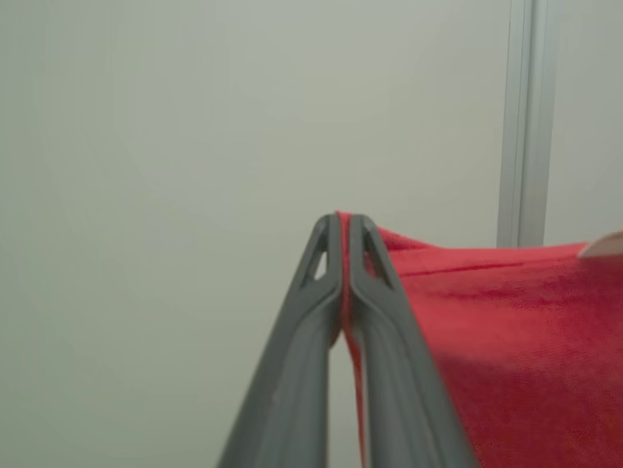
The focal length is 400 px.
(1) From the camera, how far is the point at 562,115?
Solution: About 0.508 metres
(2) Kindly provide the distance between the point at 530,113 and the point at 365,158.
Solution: About 0.234 metres
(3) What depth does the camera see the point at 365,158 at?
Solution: About 0.527 metres
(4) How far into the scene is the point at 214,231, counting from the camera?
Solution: About 0.543 metres
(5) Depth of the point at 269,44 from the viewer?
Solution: About 0.519 metres
